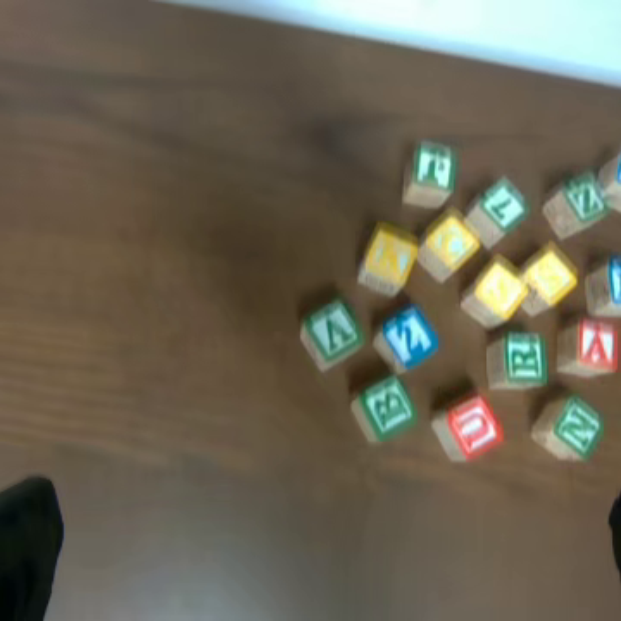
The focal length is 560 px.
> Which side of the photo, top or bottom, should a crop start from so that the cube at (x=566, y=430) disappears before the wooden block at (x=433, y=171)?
Bottom.
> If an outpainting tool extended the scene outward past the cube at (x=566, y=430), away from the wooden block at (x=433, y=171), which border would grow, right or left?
Right.
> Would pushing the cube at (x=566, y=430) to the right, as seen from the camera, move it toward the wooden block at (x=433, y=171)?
No.
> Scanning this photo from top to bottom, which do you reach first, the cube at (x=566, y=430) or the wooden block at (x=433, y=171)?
The wooden block.
